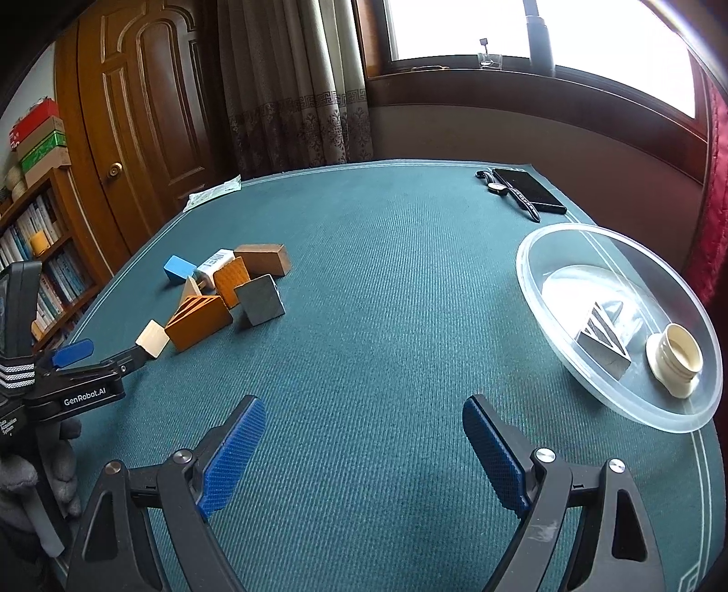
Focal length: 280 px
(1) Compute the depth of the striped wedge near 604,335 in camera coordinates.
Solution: 5.0 inches.
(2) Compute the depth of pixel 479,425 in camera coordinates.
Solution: 3.7 inches.
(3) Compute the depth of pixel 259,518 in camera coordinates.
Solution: 4.4 inches.
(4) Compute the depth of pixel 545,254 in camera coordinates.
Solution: 8.4 inches.
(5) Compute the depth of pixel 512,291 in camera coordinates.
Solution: 8.2 inches.
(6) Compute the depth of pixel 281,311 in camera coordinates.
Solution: 8.6 inches.
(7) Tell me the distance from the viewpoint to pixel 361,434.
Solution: 5.7 inches.
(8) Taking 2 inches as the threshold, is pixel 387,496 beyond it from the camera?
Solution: Yes.
